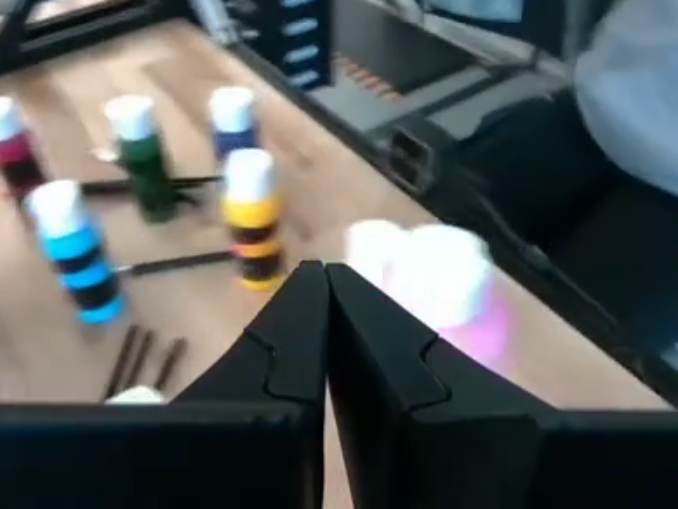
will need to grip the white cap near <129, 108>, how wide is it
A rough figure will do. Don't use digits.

Three centimetres.

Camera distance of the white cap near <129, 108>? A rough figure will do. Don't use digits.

Thirty-nine centimetres.

